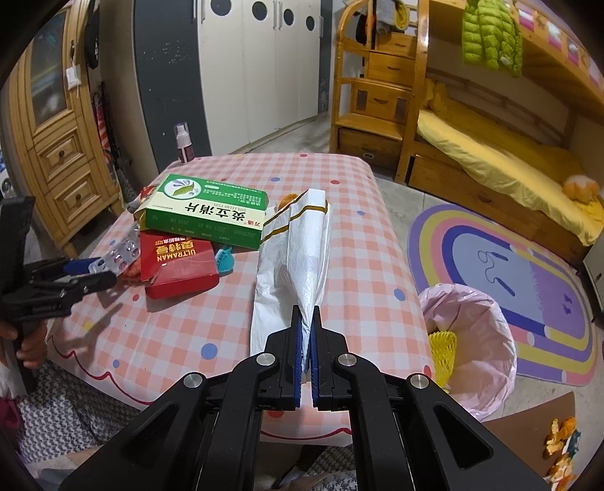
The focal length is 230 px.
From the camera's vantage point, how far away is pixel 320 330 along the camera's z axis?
3.87 inches

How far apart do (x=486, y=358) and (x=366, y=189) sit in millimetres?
449

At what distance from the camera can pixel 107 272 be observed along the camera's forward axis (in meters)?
0.166

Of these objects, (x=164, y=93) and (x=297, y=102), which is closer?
(x=164, y=93)

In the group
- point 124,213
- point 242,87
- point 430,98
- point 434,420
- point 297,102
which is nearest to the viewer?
point 434,420

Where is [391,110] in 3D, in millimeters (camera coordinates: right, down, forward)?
(577, -976, 1254)

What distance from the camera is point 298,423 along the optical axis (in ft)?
0.446

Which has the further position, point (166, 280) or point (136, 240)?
point (136, 240)

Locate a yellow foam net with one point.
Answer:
(441, 351)

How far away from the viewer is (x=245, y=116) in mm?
1360

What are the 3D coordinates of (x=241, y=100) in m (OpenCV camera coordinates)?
(-0.424, -1.035, 1.250)

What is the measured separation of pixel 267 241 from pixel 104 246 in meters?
0.301

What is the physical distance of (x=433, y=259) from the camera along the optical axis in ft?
2.743

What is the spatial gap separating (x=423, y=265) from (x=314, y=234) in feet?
2.666

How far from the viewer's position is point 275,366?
74 millimetres

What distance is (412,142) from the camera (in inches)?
41.58

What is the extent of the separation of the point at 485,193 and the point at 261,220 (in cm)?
132.4

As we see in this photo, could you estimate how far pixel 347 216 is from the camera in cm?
30.1
